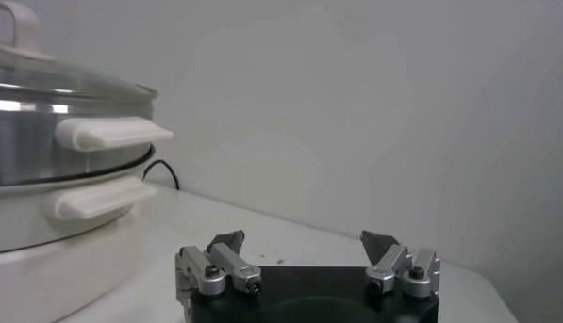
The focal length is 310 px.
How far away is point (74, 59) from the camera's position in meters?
0.70

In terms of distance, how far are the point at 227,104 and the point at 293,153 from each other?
166mm

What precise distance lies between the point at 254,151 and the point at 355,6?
1.037 feet

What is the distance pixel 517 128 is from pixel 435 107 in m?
0.13

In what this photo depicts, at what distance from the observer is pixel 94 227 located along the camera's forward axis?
30.1 centimetres

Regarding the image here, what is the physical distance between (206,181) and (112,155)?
369 millimetres

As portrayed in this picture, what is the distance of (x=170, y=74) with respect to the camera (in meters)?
0.64

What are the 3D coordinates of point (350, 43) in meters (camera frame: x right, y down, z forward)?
(0.119, -0.202, 0.528)

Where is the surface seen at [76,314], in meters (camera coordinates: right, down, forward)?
(-0.207, 0.155, 0.313)

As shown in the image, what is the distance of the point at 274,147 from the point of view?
23.71 inches

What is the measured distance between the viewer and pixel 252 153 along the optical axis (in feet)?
2.03

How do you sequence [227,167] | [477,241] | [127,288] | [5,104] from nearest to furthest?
1. [5,104]
2. [127,288]
3. [477,241]
4. [227,167]

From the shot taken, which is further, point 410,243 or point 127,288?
point 410,243

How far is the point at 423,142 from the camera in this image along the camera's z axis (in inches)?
20.48

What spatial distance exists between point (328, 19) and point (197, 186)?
1.383ft

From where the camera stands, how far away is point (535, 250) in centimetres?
49.8

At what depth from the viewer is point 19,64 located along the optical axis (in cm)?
24.1

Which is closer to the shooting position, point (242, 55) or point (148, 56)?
point (242, 55)

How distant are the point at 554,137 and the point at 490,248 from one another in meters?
0.20

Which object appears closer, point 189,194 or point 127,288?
point 127,288

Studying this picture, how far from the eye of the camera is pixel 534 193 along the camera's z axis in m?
0.48

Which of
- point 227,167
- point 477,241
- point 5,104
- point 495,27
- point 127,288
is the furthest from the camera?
point 227,167

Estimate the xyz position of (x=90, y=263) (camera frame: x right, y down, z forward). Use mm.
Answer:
(-188, 100, 305)
